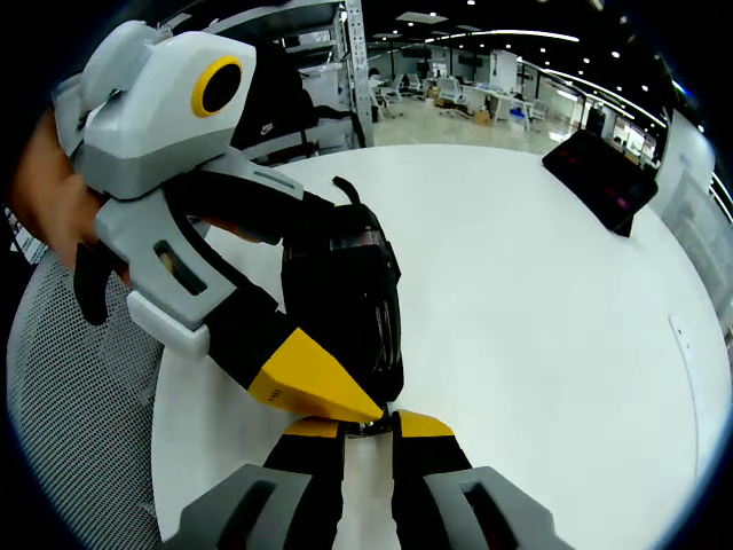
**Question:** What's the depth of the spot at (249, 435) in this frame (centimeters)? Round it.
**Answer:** About 12cm

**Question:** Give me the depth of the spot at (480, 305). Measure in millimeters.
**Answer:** About 165mm

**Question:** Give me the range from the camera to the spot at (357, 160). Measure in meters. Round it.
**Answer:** About 0.34m

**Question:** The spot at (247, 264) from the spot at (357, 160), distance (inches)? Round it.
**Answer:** About 10in

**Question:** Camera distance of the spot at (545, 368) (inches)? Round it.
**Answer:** About 5in

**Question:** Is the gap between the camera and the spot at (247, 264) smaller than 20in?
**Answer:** Yes

